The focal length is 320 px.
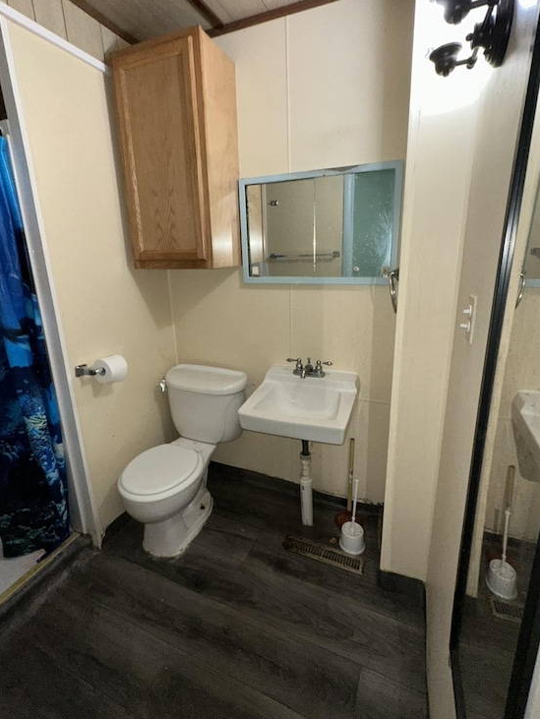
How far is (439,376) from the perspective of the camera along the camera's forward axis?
1156 mm

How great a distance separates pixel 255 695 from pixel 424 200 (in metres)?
1.73

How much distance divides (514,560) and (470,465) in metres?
0.30

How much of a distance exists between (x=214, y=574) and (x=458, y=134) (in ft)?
6.43

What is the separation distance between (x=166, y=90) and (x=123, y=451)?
1721mm

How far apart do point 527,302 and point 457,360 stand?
53cm

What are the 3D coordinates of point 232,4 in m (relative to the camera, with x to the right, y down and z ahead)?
(-0.16, -1.51, 1.26)

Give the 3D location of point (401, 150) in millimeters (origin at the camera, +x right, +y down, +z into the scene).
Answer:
(550, -878, 1303)

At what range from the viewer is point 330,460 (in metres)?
1.85

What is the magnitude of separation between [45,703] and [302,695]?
2.80 feet

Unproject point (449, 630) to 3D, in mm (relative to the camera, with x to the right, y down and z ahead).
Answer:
(492, 742, 962)

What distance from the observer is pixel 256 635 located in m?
1.34

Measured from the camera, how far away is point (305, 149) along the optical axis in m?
1.43

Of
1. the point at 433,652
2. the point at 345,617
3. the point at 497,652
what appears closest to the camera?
the point at 497,652

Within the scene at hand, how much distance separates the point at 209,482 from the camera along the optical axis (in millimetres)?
2139

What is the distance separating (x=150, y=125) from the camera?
134 centimetres

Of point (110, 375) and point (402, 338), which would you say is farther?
point (110, 375)

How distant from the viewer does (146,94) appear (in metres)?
1.31

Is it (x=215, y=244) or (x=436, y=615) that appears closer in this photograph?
(x=436, y=615)

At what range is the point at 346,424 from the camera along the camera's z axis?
4.41ft

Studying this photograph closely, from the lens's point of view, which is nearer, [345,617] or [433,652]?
[433,652]

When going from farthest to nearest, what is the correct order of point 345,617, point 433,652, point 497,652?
1. point 345,617
2. point 433,652
3. point 497,652

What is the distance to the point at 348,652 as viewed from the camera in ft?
4.20
